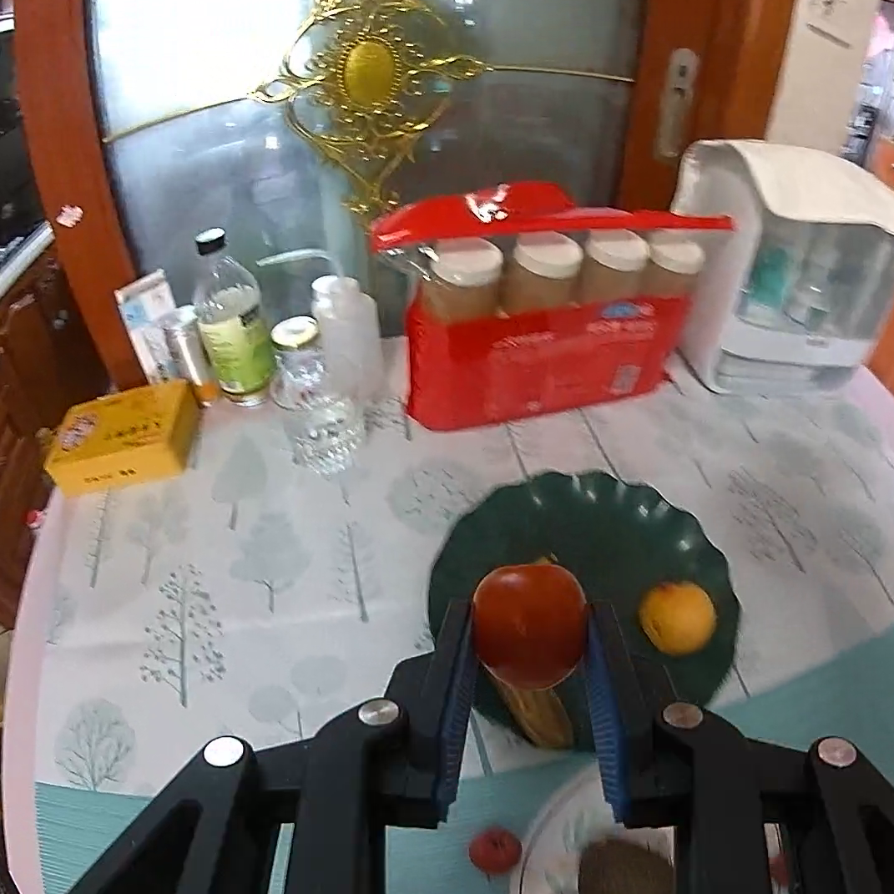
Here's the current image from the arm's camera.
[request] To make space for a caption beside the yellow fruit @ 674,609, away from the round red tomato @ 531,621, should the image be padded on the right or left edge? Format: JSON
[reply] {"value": "right"}
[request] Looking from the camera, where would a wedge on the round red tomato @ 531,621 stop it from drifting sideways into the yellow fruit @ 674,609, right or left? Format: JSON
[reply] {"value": "right"}
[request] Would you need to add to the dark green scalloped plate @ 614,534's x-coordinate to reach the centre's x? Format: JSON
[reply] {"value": "no"}
